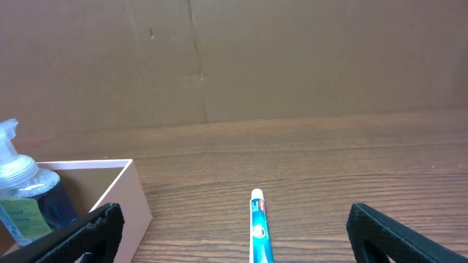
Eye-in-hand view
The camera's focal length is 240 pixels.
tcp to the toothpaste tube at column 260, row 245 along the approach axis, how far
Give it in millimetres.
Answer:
122
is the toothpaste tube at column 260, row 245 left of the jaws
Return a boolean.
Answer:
false
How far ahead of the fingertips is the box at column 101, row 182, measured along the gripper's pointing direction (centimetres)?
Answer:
19.4
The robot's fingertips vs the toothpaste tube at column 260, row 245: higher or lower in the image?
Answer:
higher
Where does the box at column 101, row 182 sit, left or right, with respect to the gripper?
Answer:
left
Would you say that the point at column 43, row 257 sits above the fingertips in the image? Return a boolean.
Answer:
false
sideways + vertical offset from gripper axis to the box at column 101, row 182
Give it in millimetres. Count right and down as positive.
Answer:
(-182, 129)
